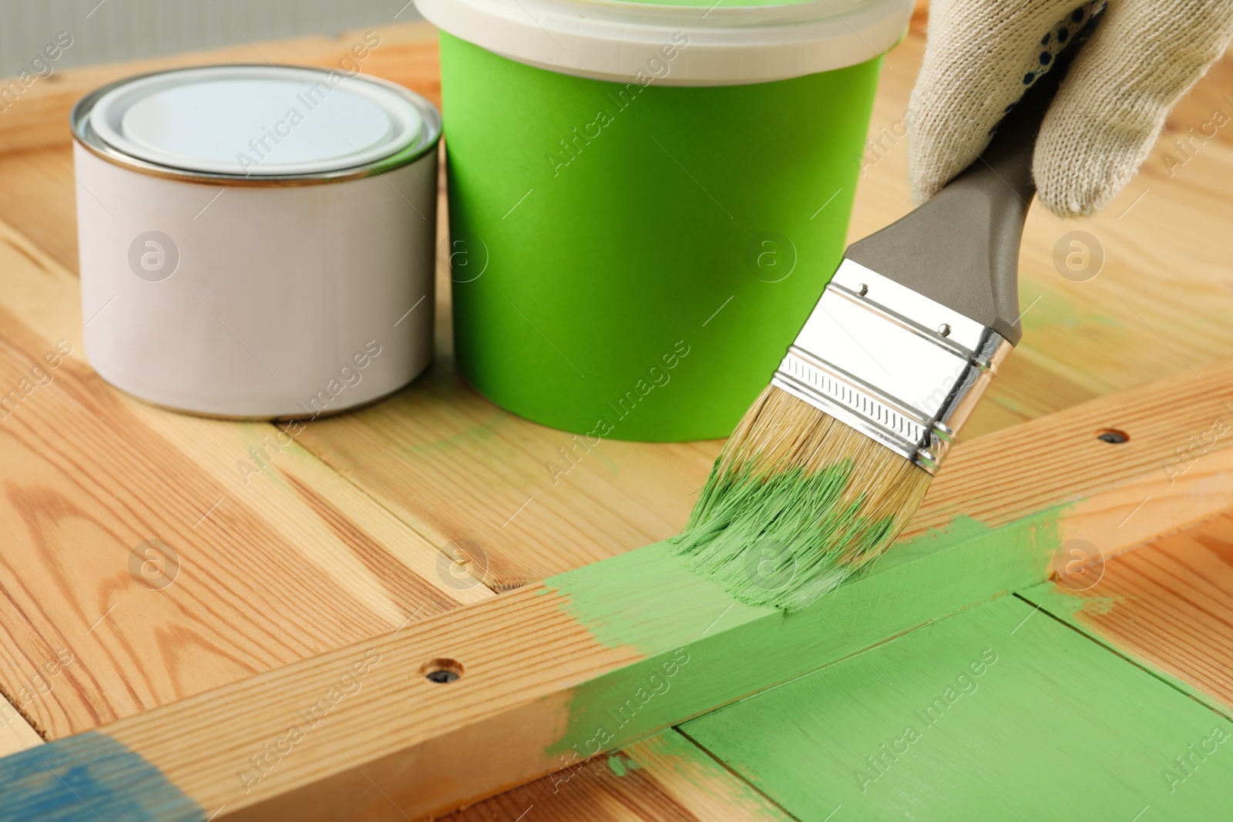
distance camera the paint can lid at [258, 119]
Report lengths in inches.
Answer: Maybe 21.4 in.
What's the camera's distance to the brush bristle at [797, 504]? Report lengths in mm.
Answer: Estimated at 468 mm.
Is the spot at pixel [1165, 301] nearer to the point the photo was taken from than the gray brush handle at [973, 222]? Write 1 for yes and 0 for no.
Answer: 0
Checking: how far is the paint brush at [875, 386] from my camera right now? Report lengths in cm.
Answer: That's 46.3 cm.
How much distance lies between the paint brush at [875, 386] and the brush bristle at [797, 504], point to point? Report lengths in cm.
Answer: I'd say 3.5 cm.
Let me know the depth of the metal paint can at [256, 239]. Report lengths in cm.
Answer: Somewhere near 51.9 cm.
